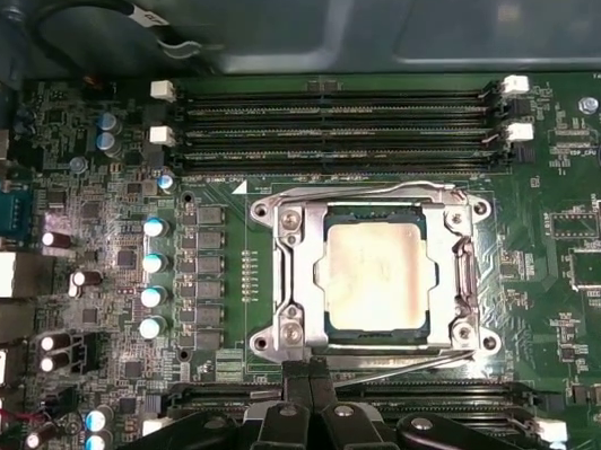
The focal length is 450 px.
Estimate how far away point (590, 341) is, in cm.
18.3
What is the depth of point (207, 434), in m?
0.100
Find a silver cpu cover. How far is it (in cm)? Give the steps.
Pixel: (392, 275)
Endpoints: (274, 280), (474, 270)
Size in the image = √((474 − 274)² + (280 − 270)²) = 200 px
Physical size ≈ 8.3 cm
Distance from the camera = focal length × physical size / size in the image = 450 × 8.3 / 200 = 18.7 cm
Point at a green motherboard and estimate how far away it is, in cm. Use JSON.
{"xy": [558, 247], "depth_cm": 18.9}
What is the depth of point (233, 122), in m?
0.197
